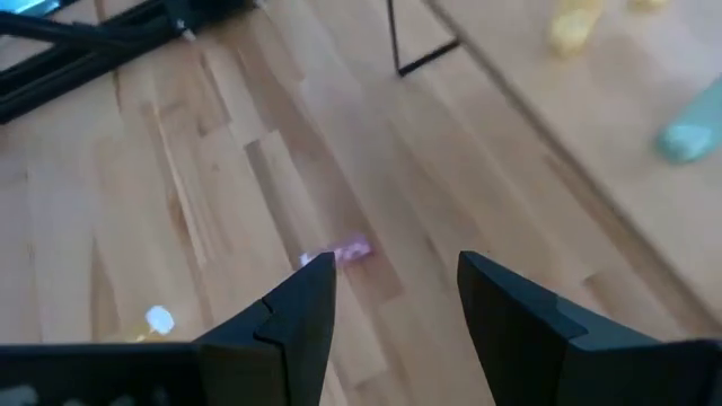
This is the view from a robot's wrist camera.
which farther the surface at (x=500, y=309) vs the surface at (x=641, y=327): The surface at (x=641, y=327)
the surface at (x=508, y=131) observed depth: 14.7 inches
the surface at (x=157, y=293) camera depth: 14.4 inches
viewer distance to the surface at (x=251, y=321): 2.6 inches
